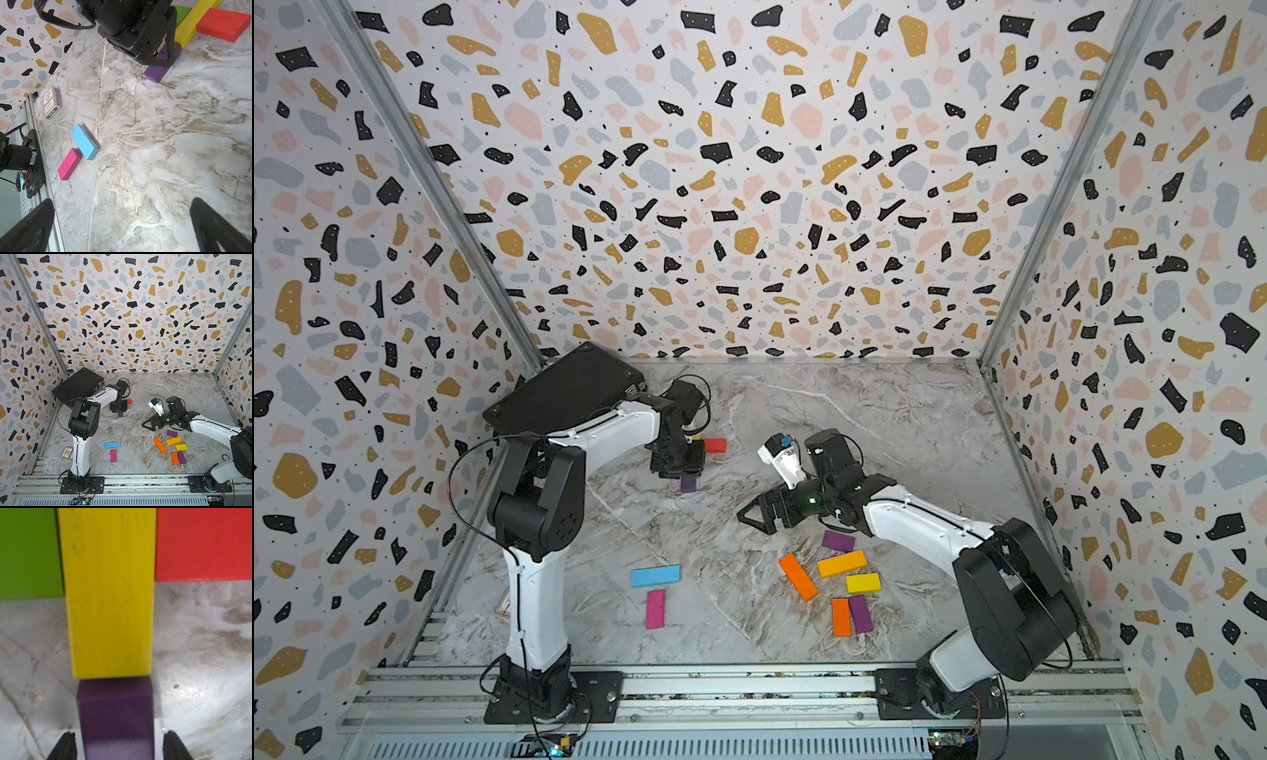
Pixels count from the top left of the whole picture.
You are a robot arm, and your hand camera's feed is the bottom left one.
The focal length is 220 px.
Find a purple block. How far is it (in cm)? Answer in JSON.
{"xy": [117, 720], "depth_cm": 8.4}
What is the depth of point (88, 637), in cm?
7.4
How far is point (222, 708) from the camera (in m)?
0.105
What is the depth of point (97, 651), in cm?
7.6
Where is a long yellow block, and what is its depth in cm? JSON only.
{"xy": [106, 550], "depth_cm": 6.6}
